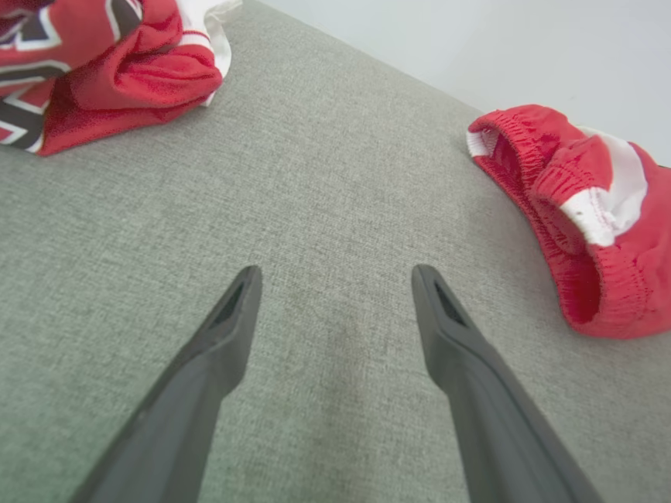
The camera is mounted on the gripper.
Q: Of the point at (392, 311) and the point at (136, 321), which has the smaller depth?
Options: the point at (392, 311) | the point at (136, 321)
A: the point at (136, 321)
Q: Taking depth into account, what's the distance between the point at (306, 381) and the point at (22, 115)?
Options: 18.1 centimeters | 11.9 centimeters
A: 11.9 centimeters
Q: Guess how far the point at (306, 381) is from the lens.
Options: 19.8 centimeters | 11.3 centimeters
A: 11.3 centimeters
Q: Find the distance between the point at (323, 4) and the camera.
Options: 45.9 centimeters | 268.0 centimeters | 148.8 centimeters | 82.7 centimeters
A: 45.9 centimeters
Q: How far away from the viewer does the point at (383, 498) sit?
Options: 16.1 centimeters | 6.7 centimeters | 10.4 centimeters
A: 10.4 centimeters
